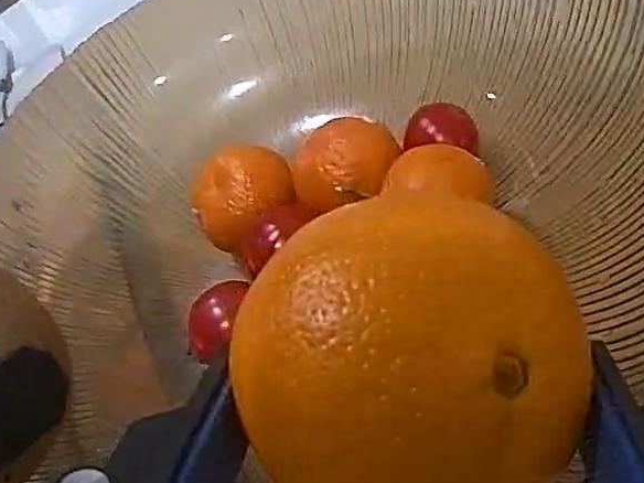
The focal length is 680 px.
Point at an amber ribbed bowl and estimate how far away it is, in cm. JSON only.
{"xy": [582, 83], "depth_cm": 23.1}
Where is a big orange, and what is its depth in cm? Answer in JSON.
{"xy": [410, 356], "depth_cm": 9.4}
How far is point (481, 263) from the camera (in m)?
0.102
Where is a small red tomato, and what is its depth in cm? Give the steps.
Location: (441, 122)
Endpoints: (407, 124), (477, 129)
Apparent size = sqrt((477 - 407)^2 + (129 - 124)^2) = 70 px
Real size ≈ 2.5 cm
Depth = focal length * real size / apparent size = 680 * 2.5 / 70 = 24.3 cm
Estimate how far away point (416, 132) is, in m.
0.244
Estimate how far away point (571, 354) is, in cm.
10.3
